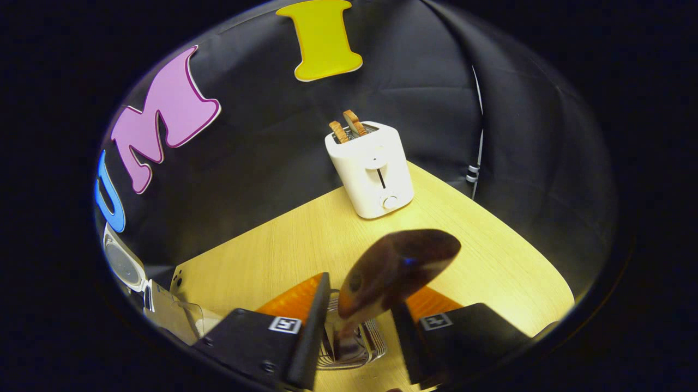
* **measured distance pixel column 383, row 161 to the toaster at column 374, row 169:** 0.8 in
* **pixel column 383, row 161 depth value:** 10.2 in
* **the toaster at column 374, row 169 observed depth:** 10.4 in
* **camera-to-pixel column 307, row 173 distance:** 16.8 in
